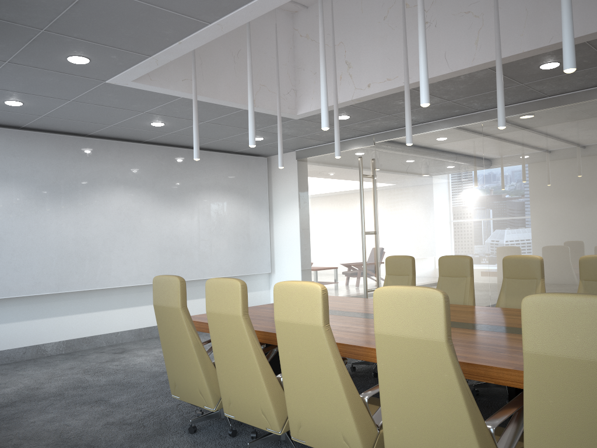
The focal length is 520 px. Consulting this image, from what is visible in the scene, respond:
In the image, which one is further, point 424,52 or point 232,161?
point 232,161

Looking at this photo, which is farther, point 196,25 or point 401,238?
point 401,238

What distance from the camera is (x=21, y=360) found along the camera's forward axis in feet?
25.4

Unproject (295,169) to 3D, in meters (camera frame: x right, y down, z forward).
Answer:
(-0.05, -1.13, 10.74)

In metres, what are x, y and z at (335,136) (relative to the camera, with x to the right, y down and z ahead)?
(0.44, -1.05, 6.18)

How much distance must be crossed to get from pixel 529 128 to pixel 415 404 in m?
5.79

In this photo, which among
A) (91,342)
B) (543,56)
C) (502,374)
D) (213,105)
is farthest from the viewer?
(91,342)

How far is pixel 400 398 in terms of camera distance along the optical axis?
2.81m

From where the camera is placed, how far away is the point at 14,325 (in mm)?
7717

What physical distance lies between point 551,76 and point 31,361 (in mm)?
8097

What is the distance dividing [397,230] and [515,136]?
2.46 metres

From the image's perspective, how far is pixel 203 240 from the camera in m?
9.91

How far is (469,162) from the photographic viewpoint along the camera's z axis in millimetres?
7997

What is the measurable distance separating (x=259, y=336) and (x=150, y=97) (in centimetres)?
358

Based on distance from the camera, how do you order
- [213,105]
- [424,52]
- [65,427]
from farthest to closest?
[213,105] → [65,427] → [424,52]

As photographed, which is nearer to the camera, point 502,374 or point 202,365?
point 502,374

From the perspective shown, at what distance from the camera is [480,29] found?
5596 mm

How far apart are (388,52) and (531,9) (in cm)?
174

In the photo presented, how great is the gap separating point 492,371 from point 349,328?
62.4 inches

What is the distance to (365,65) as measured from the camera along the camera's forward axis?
6.70 m

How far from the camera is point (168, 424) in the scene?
478cm

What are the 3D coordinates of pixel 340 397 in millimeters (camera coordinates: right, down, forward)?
(257, 1056, 3148)

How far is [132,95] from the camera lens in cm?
636
